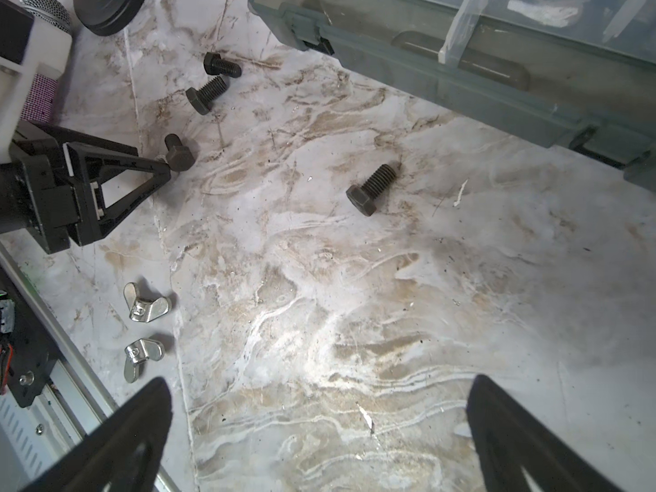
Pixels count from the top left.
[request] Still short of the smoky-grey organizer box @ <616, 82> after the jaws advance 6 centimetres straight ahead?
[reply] Yes.
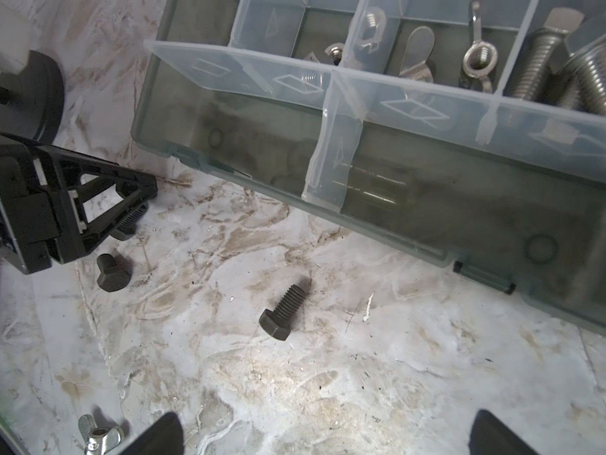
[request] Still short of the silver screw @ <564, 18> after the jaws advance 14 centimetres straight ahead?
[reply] No.
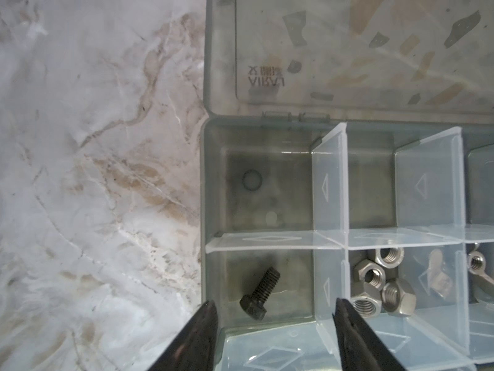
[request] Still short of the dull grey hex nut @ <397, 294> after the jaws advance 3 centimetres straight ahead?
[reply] Yes.
